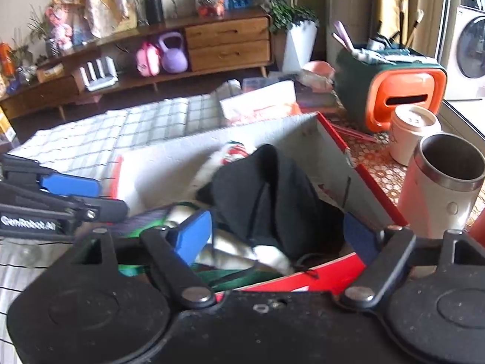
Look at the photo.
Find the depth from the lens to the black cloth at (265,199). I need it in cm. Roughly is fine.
Looks like 25 cm.
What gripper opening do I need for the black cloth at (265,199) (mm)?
roughly 110 mm
